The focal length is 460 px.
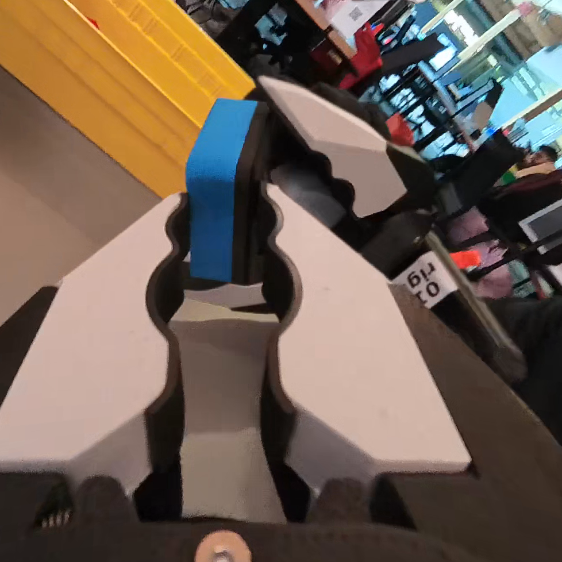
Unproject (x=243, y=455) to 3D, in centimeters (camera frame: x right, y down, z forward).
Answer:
(-3.6, 14.1, 39.6)

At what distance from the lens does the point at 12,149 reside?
1.183ft

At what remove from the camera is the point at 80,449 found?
6.3 cm

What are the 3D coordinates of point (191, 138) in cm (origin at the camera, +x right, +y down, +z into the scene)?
(-9.0, -13.9, 42.6)

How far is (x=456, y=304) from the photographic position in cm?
24.4

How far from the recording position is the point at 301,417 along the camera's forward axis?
0.071 m

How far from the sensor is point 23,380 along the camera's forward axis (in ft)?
0.233

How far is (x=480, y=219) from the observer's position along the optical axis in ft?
8.844

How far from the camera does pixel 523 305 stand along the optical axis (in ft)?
1.656

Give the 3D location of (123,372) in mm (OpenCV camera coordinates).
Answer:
(-26, 15, 74)

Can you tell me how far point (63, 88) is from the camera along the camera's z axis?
0.405m

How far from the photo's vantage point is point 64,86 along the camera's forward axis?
40.4 cm
